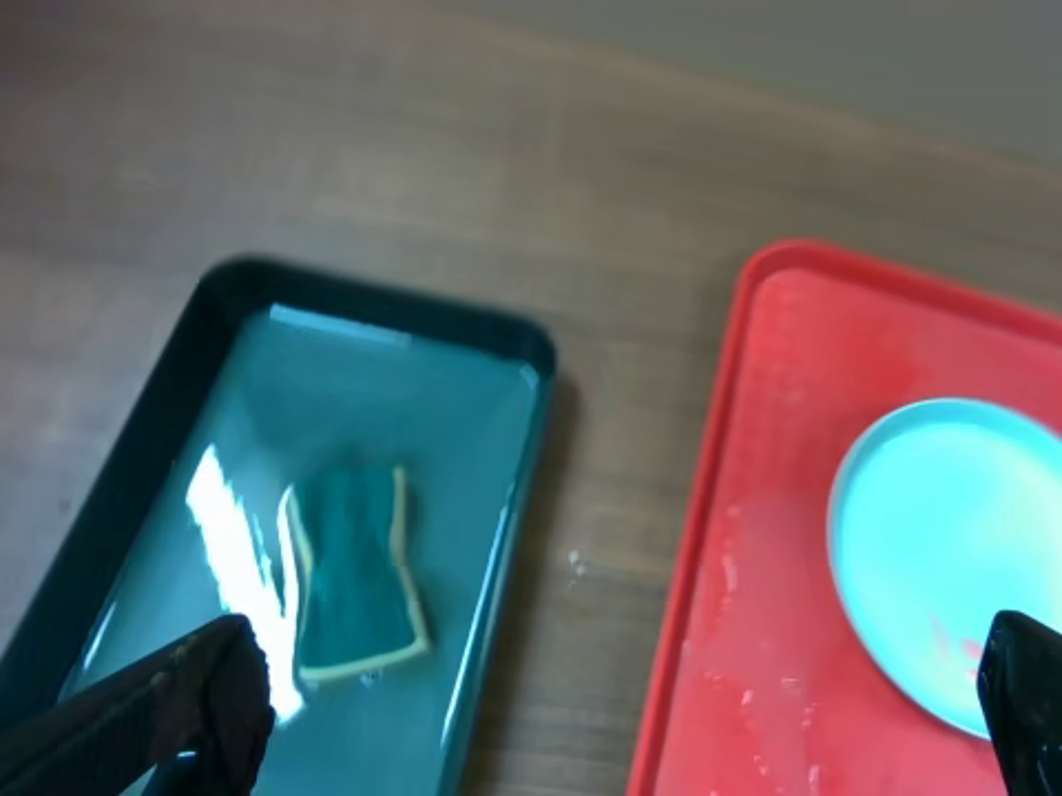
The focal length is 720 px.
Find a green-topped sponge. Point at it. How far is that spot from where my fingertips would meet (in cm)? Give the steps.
Where the fingertips would meet: at (617, 653), depth ≈ 9.5 cm
Green-topped sponge: at (346, 507), depth ≈ 33.2 cm
Ahead = object depth - fingertip depth = 33.2 - 9.5 = 23.7 cm
Right of the fingertips ≈ -12.8 cm
Down from the fingertips ≈ 1.6 cm
Distance = √(ahead² + right² + down²) = √(23.7² + (-12.8)² + 1.6²) = 27.0 cm
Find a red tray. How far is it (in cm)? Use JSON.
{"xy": [779, 717], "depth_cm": 35.0}
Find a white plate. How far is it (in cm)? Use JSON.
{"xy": [981, 529], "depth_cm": 40.7}
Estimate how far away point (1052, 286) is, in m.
0.498
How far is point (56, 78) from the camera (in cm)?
44.6
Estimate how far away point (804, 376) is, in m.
0.433
